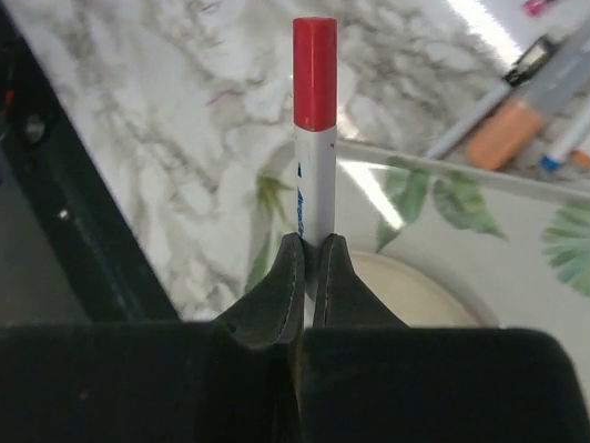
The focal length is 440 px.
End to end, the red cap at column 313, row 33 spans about 3 cm.
